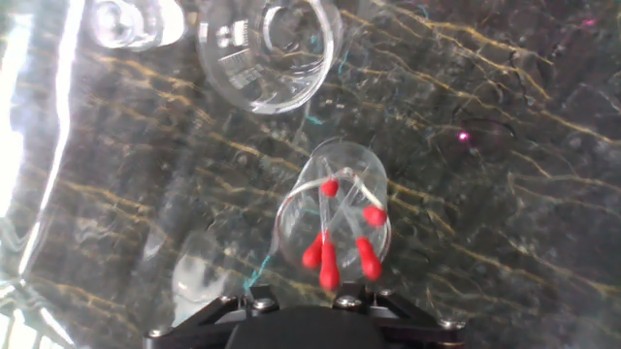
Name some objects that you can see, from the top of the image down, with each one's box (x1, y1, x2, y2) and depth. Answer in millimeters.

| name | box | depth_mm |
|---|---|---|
| clear plastic container | [199, 0, 343, 114] | 379 |
| clear plastic container | [89, 0, 185, 51] | 318 |
| clear plastic container | [273, 141, 391, 281] | 335 |

